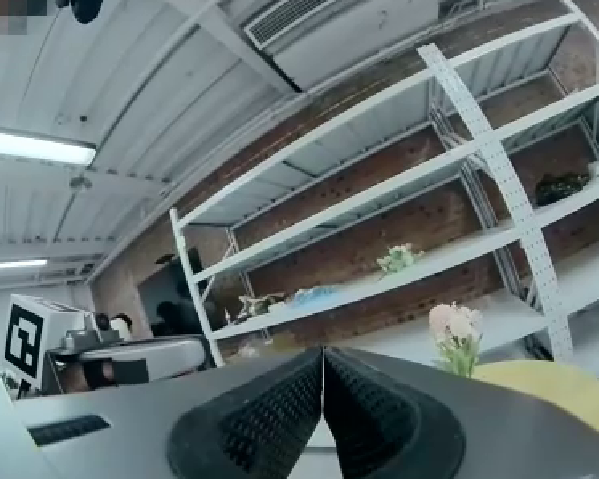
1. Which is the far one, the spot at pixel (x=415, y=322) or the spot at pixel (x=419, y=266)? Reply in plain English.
Out of the spot at pixel (x=415, y=322) and the spot at pixel (x=419, y=266), the one further from the camera is the spot at pixel (x=415, y=322).
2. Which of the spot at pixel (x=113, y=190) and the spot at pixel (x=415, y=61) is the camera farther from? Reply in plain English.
Of the spot at pixel (x=113, y=190) and the spot at pixel (x=415, y=61), the camera is farther from the spot at pixel (x=113, y=190).
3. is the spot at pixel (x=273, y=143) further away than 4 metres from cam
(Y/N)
N
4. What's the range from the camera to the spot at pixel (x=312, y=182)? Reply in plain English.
The depth at the spot at pixel (x=312, y=182) is 1.89 metres.
